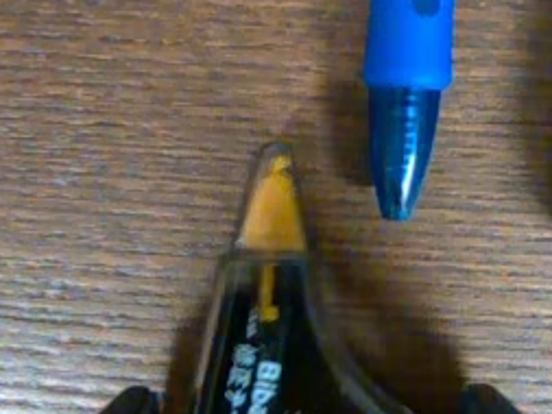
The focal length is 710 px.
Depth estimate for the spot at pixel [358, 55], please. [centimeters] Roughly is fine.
10 cm
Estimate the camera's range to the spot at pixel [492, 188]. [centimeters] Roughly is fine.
10 cm
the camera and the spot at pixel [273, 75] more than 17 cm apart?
No
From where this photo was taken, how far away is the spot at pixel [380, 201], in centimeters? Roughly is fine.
9 cm
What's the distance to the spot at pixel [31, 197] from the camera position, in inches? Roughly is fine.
4 in
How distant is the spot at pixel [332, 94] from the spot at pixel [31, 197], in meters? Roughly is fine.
0.05 m
